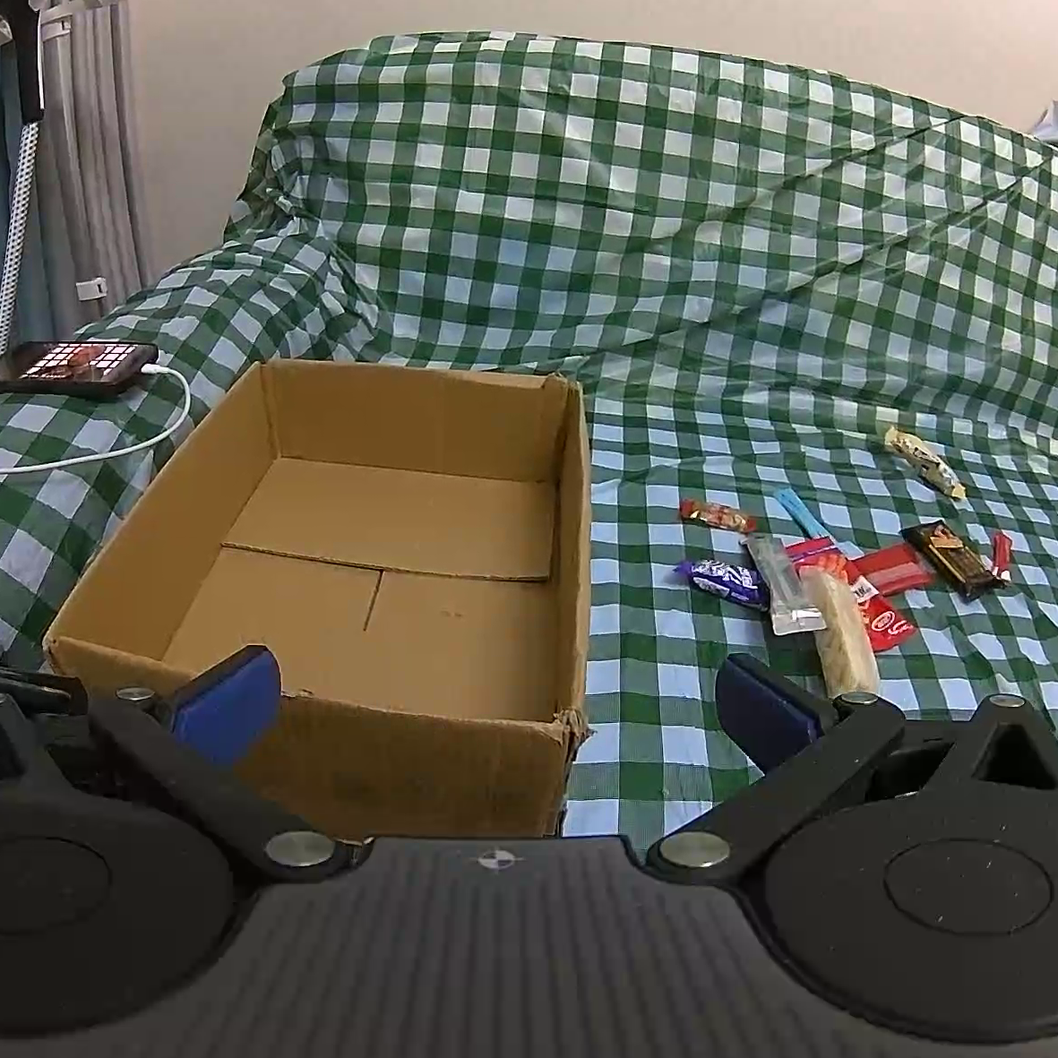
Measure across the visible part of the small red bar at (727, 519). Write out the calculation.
Actual size ≈ 7.6 cm
Opposite edges: (678, 507), (756, 526)
Size in pixels = √((756 - 678)² + (526 - 507)²) = 80 px
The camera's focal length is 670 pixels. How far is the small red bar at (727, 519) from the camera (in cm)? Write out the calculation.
Depth = focal length × actual size / size in pixels = 670 × 7.6 / 80 = 63.6 cm
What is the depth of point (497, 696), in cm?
40.8
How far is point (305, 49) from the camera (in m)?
0.838
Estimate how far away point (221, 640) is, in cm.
42.4
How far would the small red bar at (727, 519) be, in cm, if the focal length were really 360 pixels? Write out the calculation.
Depth = focal length × actual size / size in pixels = 360 × 7.6 / 80 = 34.2 cm
